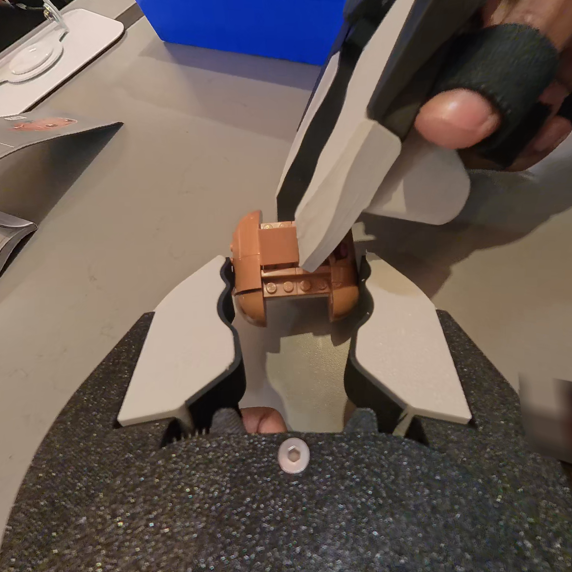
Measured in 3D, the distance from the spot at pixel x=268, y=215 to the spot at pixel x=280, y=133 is 3 in.
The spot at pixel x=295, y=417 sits 6 in from the camera.
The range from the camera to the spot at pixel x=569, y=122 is 4 in.
